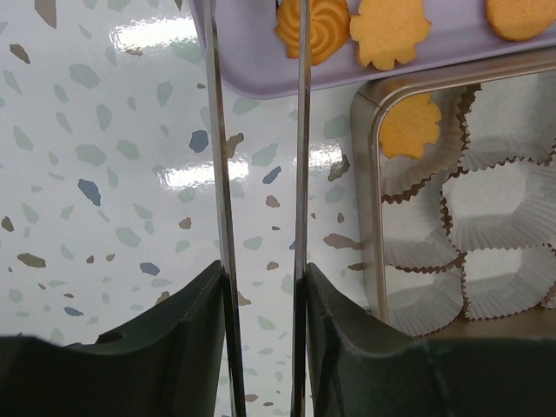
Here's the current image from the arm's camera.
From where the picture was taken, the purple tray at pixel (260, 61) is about 199 millimetres away.
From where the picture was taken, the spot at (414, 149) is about 210 millimetres away.
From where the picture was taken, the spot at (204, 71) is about 205 millimetres away.
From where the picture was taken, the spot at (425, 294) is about 274 millimetres away.
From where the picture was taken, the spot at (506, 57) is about 185 millimetres away.
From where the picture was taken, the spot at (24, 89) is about 209 millimetres away.
